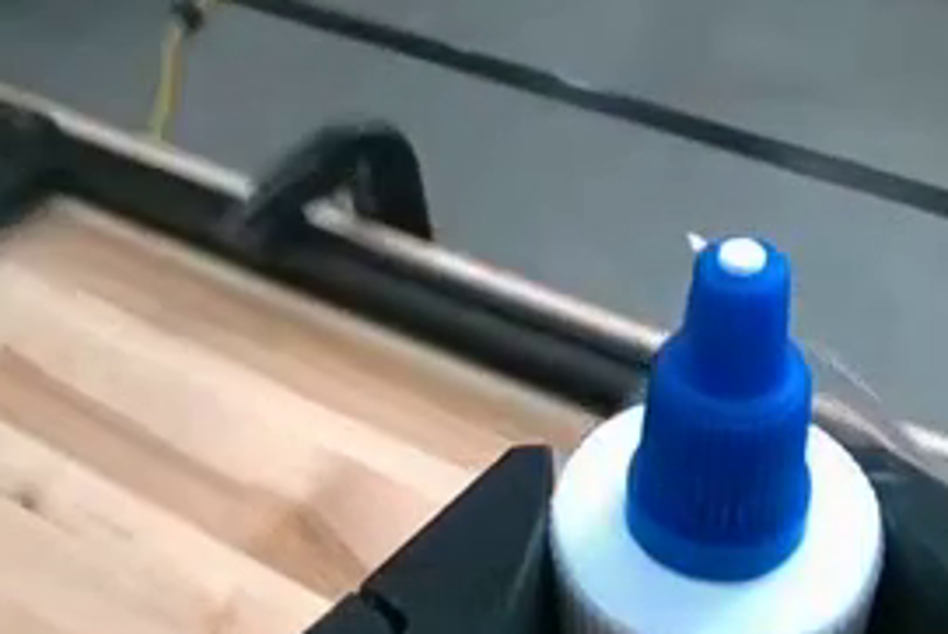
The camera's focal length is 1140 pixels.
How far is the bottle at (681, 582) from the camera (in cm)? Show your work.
Physical size: about 2.4 cm
Edge pixels: (558, 577), (873, 590)
Size in pixels = sqrt((873 - 558)^2 + (590 - 577)^2) = 315 px
Distance = focal length * physical size / size in pixels = 1140 * 2.4 / 315 = 8.7 cm
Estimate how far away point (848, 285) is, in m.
1.763
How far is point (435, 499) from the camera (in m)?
0.343
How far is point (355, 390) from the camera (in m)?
0.378
